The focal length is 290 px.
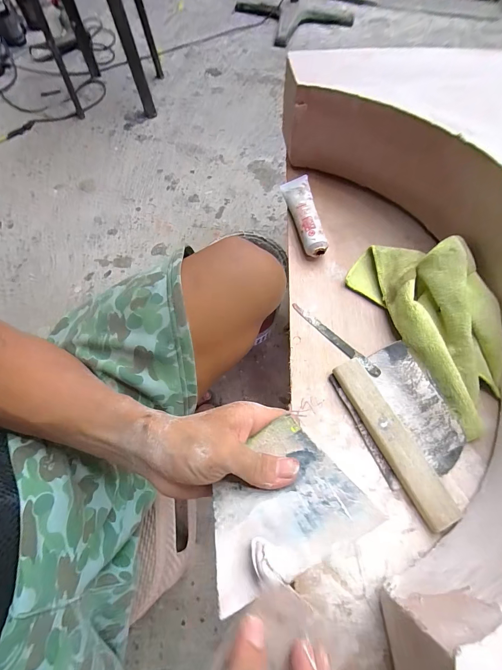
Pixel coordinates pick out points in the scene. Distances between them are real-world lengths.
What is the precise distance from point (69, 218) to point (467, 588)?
1066mm

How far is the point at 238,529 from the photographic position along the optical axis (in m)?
0.211

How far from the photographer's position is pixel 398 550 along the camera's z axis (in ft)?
1.045

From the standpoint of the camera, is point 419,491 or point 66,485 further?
point 419,491

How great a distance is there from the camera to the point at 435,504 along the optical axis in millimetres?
323

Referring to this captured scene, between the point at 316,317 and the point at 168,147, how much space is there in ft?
2.851

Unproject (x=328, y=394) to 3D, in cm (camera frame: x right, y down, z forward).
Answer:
(10.1, 7.6, 38.5)

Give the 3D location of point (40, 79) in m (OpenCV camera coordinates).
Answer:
(-0.789, -0.958, 1.085)

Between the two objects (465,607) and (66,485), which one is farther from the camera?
(66,485)

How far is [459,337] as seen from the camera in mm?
370

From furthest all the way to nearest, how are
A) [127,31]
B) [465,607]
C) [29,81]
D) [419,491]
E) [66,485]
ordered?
[29,81]
[127,31]
[419,491]
[66,485]
[465,607]

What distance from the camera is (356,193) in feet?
1.706

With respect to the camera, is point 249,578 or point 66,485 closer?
point 249,578

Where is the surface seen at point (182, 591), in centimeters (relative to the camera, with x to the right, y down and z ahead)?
(-11.8, 44.0, 51.6)

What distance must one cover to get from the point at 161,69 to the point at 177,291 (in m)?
1.289

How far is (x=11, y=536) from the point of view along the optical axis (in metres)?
0.236

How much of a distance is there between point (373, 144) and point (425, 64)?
0.434ft

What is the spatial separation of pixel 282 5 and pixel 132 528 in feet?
5.908

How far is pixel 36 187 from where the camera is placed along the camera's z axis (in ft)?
2.933

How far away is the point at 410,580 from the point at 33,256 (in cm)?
100.4

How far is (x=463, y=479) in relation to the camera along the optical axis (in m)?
0.347

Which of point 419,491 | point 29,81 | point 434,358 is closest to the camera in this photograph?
point 419,491

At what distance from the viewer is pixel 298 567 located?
186mm
